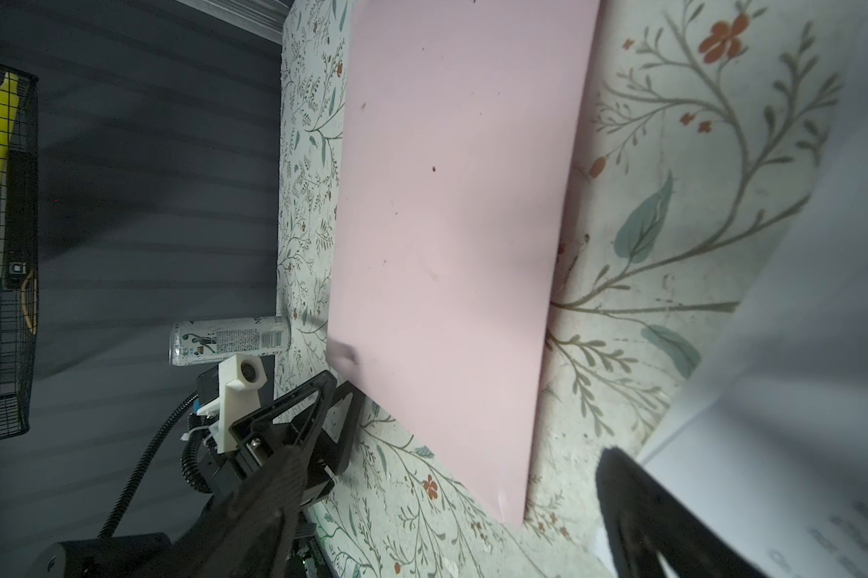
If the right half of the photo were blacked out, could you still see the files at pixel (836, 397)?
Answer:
no
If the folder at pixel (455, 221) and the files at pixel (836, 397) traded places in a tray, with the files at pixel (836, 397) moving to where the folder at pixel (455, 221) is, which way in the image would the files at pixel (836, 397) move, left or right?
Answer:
left
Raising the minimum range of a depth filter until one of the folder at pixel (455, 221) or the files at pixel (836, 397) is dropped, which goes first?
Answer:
the files
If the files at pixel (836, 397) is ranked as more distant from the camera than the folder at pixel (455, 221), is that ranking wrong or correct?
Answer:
wrong
